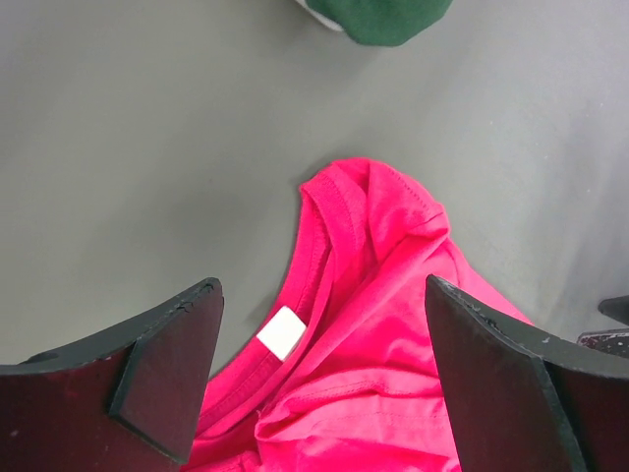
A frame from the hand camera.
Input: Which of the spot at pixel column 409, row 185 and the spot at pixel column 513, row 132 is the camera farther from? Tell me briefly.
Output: The spot at pixel column 513, row 132 sits farther back.
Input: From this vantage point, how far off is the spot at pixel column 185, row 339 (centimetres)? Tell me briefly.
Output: The depth is 11.0 centimeters.
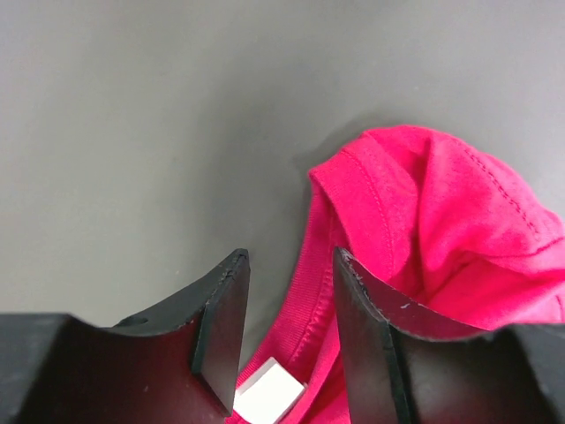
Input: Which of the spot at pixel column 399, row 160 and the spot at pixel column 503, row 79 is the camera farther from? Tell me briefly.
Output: The spot at pixel column 503, row 79 sits farther back.
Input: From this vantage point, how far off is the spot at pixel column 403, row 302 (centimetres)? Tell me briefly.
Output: The depth is 8.7 centimeters.
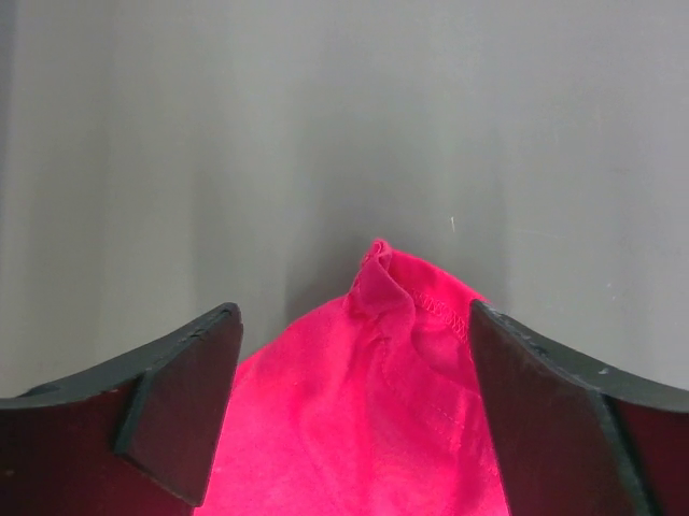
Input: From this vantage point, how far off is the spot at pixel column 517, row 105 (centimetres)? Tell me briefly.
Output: The depth is 19.2 centimeters.
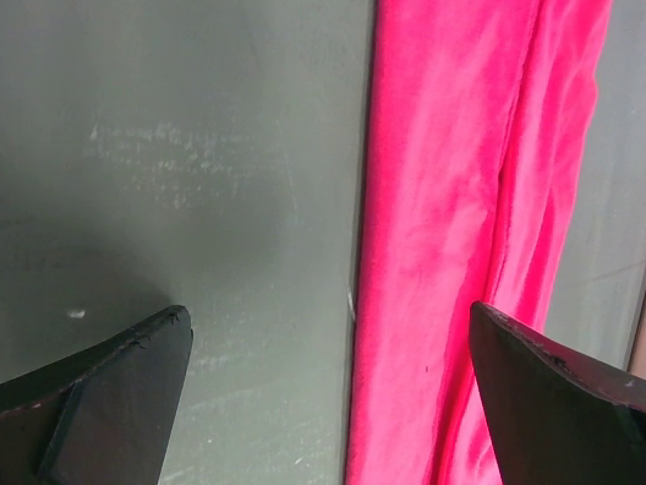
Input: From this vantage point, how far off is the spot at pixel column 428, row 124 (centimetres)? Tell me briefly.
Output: The depth is 21.1 centimeters.
